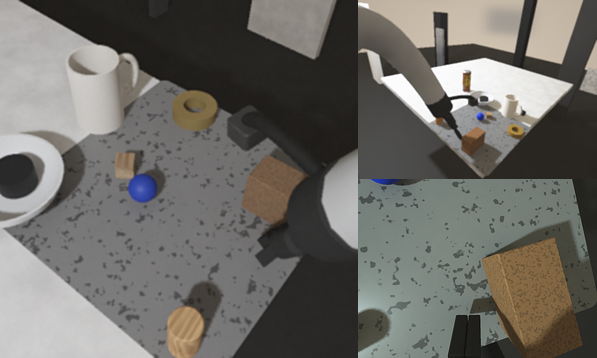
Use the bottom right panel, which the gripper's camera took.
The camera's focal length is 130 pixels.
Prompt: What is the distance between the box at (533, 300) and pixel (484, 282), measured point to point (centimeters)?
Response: approx 6.4 cm

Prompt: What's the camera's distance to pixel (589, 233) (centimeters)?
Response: 87.1 cm, roughly.

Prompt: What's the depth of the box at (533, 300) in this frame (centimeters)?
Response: It's about 8.6 cm away.

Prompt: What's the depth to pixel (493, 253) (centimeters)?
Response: Looks like 14.3 cm.

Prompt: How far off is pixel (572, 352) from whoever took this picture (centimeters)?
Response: Somewhere near 86.5 cm.

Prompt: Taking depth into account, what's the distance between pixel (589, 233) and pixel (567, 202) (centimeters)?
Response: I'd say 97.2 cm.

